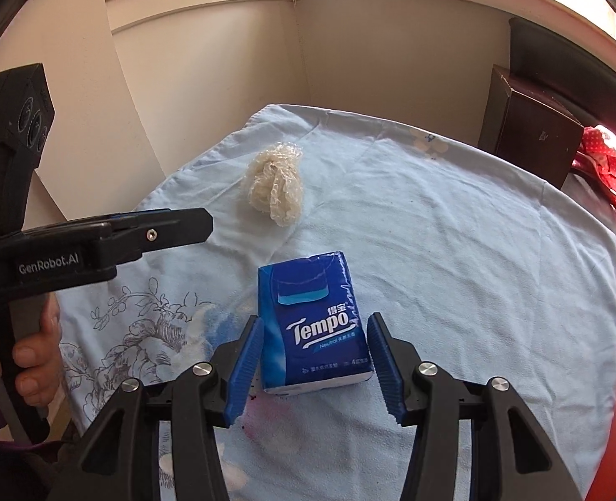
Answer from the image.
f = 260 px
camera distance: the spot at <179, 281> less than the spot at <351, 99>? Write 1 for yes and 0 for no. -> 1
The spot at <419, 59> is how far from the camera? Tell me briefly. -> I'd estimate 829mm.
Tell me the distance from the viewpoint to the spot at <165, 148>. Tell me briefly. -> That's 745mm.
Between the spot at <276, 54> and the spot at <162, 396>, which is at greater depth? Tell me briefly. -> The spot at <276, 54> sits farther back.
